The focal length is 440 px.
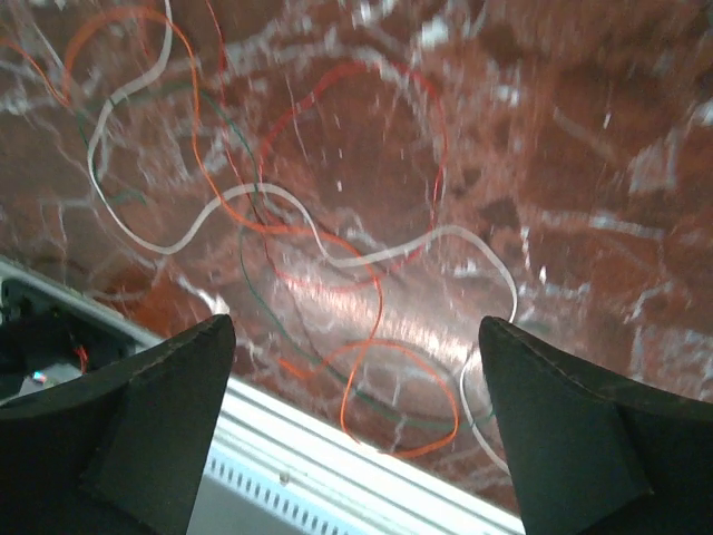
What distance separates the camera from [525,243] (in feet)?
0.982

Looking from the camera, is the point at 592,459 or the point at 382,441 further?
the point at 382,441

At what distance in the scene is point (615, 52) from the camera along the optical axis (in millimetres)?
257

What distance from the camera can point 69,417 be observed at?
6.5cm

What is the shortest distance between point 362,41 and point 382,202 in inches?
4.49

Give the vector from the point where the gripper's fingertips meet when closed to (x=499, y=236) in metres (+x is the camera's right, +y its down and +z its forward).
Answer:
(0.103, -0.042, 0.156)

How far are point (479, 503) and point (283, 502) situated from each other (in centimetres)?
19.2

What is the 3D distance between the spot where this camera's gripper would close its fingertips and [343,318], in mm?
216

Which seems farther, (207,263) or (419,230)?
(207,263)

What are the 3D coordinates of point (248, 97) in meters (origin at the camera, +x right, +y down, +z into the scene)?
(-0.089, -0.139, 0.350)

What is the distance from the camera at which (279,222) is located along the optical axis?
366mm

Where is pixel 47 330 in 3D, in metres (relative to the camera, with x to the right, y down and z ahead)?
(-0.331, 0.063, 0.458)

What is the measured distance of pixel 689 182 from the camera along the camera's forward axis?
258 millimetres

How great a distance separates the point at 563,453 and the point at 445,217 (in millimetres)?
240

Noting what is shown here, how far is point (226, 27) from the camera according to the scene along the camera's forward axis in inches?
13.53

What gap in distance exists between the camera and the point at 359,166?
330 mm

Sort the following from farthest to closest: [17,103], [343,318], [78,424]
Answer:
[17,103], [343,318], [78,424]

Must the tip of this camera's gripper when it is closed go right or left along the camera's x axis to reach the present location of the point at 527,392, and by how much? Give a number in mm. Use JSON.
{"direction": "right", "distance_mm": 47}

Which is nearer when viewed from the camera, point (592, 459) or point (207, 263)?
point (592, 459)

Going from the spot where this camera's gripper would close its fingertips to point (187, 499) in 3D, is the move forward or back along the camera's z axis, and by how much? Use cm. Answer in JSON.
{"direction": "back", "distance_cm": 3.9}

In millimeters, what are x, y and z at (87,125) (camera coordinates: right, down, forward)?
(-264, -141, 420)

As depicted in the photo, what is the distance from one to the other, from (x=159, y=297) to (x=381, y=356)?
0.771 ft

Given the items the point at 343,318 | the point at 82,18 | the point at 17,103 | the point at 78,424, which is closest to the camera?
the point at 78,424

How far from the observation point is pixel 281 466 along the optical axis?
42.1 centimetres

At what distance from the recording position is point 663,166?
261mm

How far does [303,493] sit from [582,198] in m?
0.354

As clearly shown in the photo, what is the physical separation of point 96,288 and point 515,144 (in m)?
0.438
